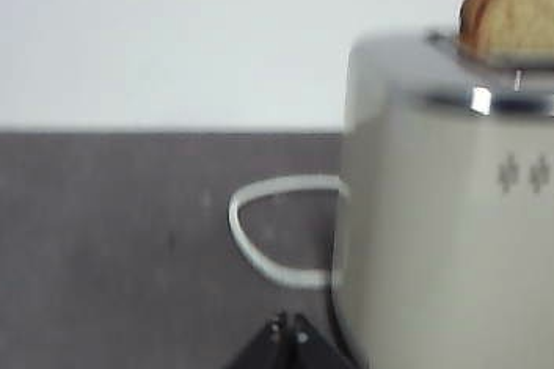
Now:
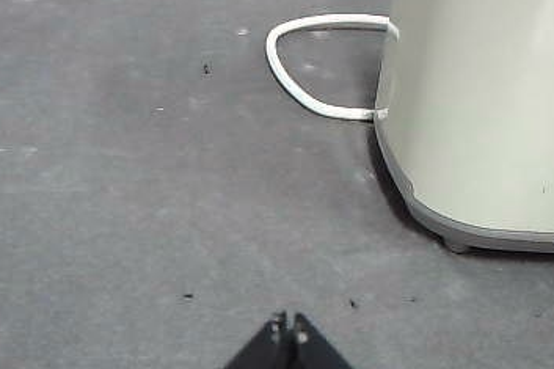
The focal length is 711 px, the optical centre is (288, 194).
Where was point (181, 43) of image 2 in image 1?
[147, 215]
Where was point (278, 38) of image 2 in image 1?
[240, 207]
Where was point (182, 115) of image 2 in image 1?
[150, 291]
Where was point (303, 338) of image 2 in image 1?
on the gripper
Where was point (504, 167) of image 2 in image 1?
[449, 344]
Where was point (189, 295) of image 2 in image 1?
out of view
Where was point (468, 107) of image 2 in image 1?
[411, 291]
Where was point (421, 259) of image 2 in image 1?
out of view
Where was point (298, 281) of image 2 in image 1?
out of view
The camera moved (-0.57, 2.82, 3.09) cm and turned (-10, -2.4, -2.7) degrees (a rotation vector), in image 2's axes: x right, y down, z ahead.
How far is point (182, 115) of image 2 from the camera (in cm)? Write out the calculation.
Match in image 1: (150, 291)
Lens distortion: small
Without the rotation = (150, 291) rotated by (10, 2.4, 2.7) degrees = (180, 160)
Disparity in y = 160 - 115 = 45 px
Pixels from centre = 160 - 194 = -34 px
Depth = (focal length * move down - pixels from centre * move ahead) / disparity = (711 * 2.82 - (-34) * 3.09) / 45 = (2005.02 - (-105.06)) / 45 = 2110.08 / 45 = 46.9 cm
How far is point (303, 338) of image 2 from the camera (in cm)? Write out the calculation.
Match in image 1: it moves with the camera, so can't triangulate
Estimated depth ≈ 11.8 cm
